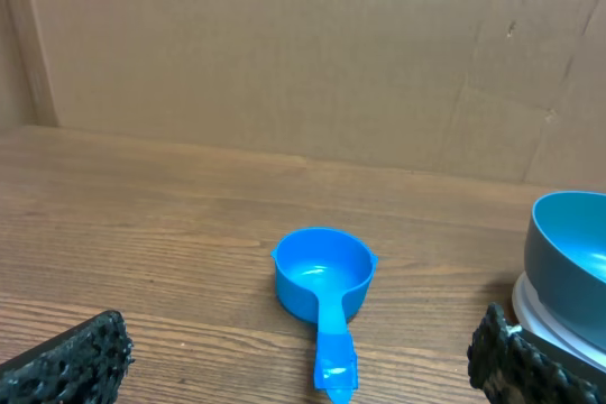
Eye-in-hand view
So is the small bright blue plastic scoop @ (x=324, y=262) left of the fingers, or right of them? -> right
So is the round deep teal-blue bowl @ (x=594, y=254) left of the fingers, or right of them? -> right
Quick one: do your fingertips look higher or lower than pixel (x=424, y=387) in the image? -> higher
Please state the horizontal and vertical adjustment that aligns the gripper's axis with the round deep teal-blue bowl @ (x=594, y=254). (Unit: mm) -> right by 275 millimeters, down by 124 millimeters
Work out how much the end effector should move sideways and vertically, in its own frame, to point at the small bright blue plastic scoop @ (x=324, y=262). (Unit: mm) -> right by 17 millimeters, down by 140 millimeters
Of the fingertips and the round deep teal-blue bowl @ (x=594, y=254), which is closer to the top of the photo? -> the round deep teal-blue bowl @ (x=594, y=254)
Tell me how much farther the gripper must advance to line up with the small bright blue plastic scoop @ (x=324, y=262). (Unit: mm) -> 229 millimeters
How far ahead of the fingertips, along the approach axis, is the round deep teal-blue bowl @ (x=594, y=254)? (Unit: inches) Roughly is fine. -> 9 inches
